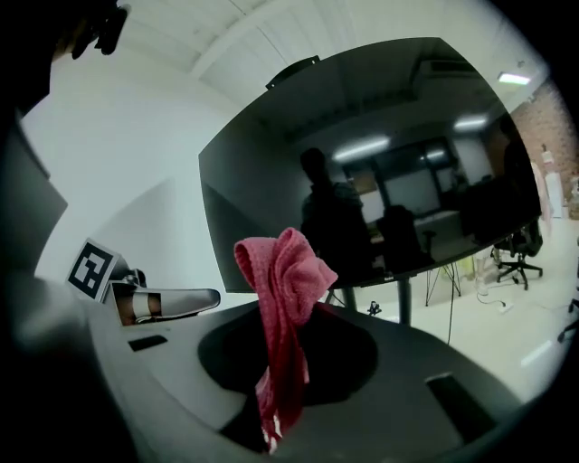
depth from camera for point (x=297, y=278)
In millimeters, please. About 83mm from the camera.
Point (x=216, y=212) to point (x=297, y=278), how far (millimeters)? Around 535mm.
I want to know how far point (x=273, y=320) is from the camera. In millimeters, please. About 75mm.
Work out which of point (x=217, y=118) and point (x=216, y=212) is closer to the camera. That would be point (x=216, y=212).
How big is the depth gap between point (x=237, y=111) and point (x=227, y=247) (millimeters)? Approximately 696mm.
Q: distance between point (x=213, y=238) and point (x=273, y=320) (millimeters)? That's roughly 551mm.
